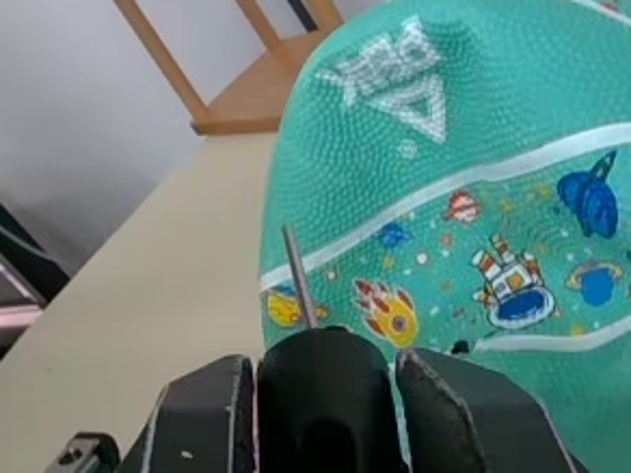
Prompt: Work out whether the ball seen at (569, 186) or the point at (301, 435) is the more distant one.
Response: The more distant is the ball seen at (569, 186).

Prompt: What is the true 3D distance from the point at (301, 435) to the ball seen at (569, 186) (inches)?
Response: Just about 6.9 in.

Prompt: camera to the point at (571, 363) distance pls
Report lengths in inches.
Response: Looks like 9.5 in.

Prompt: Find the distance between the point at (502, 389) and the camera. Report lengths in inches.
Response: The depth is 3.3 in.

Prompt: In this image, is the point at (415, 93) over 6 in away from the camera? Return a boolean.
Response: True

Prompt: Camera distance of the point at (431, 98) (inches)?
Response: 10.6 in.

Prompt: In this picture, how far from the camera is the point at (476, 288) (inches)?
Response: It's roughly 10.6 in from the lens.

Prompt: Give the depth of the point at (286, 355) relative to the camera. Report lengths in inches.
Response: Depth: 3.8 in.

